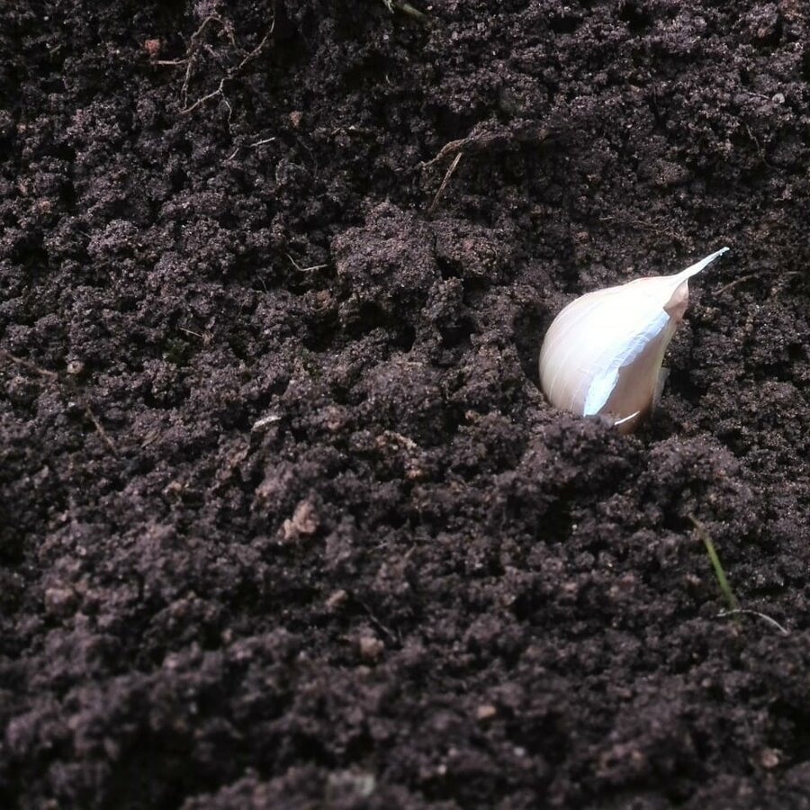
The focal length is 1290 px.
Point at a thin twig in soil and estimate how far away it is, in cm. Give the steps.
Position in the image: (228, 74)
Opposite edges: (180, 113), (274, 16)
Size in pixels = √((274 - 180)² + (113 - 16)²) = 135 px
Actual size ≈ 2.3 cm
Distance from the camera = focal length · actual size / size in pixels = 1290 · 2.3 / 135 = 22.0 cm
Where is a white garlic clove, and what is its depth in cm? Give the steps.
Position in the image: (616, 346)
Opposite edges: (557, 407), (722, 247)
Size in pixels = √((722 - 557)² + (407 - 247)²) = 230 px
Actual size ≈ 3.7 cm
Distance from the camera = focal length · actual size / size in pixels = 1290 · 3.7 / 230 = 20.8 cm
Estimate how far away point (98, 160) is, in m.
0.219
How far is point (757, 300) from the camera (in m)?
0.231
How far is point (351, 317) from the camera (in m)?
0.213
